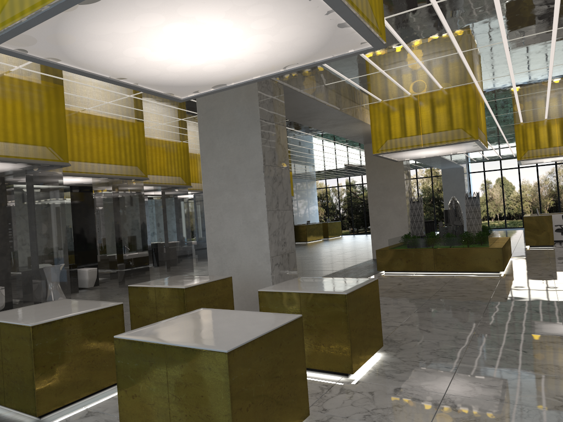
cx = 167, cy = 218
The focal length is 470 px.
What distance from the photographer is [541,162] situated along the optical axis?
2413 cm

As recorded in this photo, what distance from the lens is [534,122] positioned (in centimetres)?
2197

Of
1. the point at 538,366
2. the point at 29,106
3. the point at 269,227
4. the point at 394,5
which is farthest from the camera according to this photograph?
the point at 29,106

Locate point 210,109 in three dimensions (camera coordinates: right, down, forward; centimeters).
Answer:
(101, -254, 1094)

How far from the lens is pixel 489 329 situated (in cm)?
816

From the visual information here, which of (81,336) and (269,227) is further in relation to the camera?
(269,227)

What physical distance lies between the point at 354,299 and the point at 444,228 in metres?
13.3

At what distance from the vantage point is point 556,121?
21478 millimetres

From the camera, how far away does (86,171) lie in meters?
14.4

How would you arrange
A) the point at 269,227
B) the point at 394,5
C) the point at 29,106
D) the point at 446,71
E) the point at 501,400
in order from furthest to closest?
the point at 446,71 > the point at 29,106 > the point at 269,227 > the point at 394,5 > the point at 501,400

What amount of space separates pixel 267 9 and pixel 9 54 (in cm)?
271

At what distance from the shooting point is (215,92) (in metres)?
6.99

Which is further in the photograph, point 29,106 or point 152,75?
point 29,106

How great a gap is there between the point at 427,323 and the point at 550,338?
1854 millimetres

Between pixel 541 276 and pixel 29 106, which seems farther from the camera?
pixel 541 276

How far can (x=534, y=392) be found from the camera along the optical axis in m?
5.37

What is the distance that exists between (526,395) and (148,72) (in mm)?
5799

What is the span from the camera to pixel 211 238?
11.0 metres

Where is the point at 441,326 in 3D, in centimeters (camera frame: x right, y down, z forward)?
(504, 199, 864)

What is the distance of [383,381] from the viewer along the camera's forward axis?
6027 mm

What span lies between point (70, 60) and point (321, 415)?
485 centimetres

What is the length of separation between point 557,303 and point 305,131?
12147 mm

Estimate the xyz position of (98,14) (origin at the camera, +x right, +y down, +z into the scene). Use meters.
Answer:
(-0.62, -1.86, 4.27)
